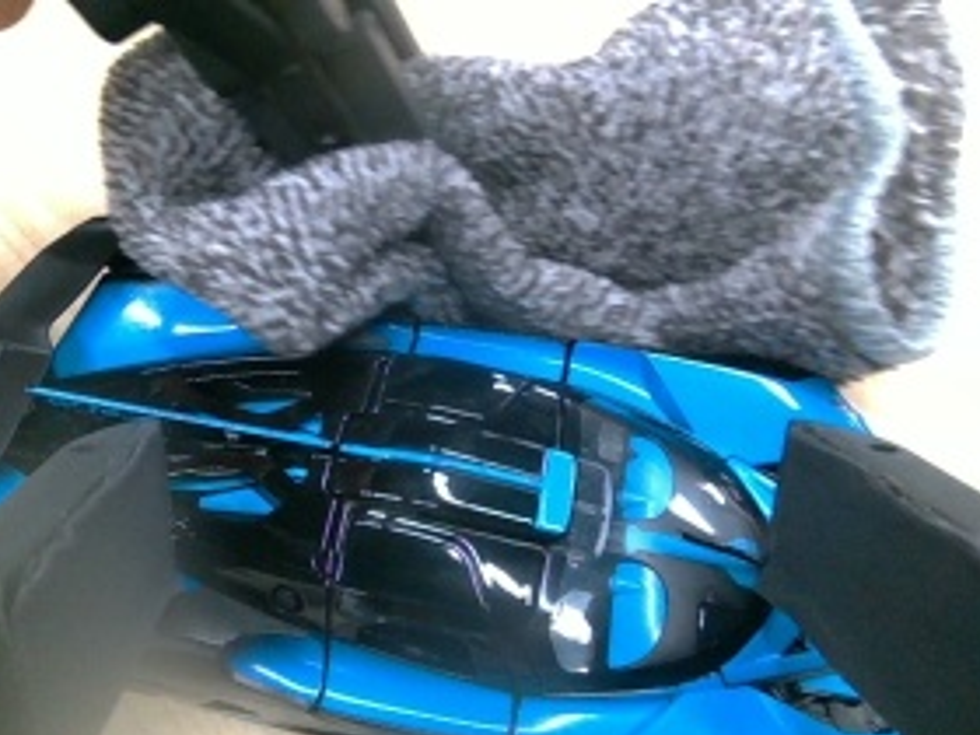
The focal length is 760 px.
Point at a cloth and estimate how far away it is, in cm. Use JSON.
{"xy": [568, 159], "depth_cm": 11.3}
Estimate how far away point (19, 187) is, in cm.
17.5
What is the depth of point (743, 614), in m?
0.092
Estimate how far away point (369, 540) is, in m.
0.096
